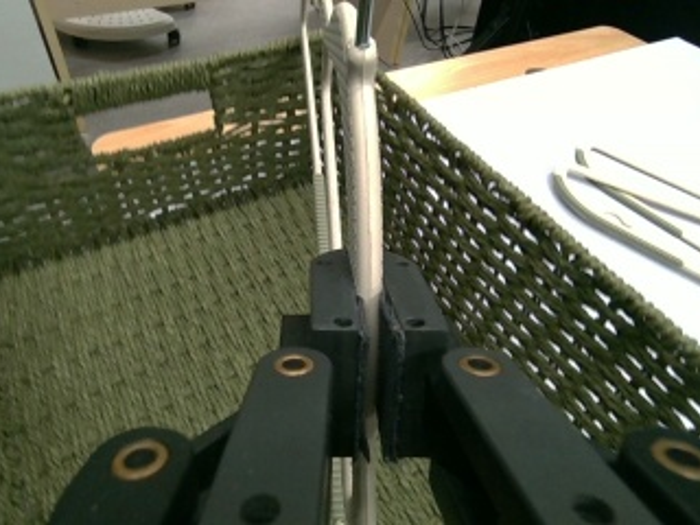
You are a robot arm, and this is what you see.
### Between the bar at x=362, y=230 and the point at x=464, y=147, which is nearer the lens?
bar at x=362, y=230

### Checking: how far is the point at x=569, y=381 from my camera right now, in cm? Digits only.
24.5

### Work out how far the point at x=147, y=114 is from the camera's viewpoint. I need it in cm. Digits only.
143.9

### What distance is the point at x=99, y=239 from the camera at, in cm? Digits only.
31.7

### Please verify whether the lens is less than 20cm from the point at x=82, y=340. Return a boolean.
false

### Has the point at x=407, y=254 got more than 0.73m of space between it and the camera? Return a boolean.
false

